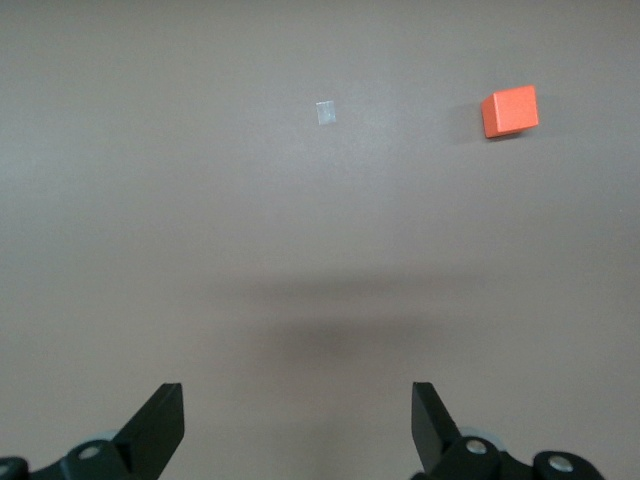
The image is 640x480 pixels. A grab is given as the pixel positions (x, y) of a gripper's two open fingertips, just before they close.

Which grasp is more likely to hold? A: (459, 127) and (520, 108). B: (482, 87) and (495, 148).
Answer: B

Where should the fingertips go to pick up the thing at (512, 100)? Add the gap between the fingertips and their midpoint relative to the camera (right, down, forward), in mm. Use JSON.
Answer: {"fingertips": [[497, 83], [513, 145]], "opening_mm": 83, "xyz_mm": [239, -171, 505]}

